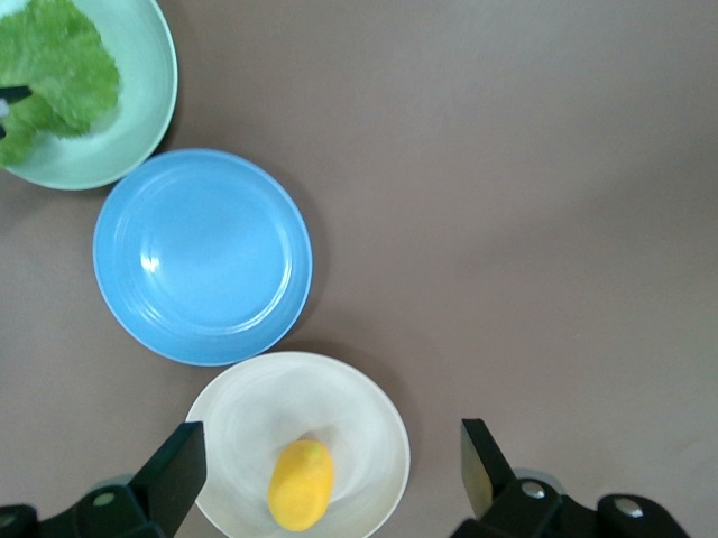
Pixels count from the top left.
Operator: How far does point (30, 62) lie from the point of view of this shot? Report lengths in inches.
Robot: 13.7 in
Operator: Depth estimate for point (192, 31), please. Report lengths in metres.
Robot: 0.371 m
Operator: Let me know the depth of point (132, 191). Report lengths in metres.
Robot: 0.381 m
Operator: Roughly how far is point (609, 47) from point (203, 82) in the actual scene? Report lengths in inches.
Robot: 14.0 in
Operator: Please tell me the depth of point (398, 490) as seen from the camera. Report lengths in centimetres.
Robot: 42.4 cm
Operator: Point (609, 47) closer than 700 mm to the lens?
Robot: yep
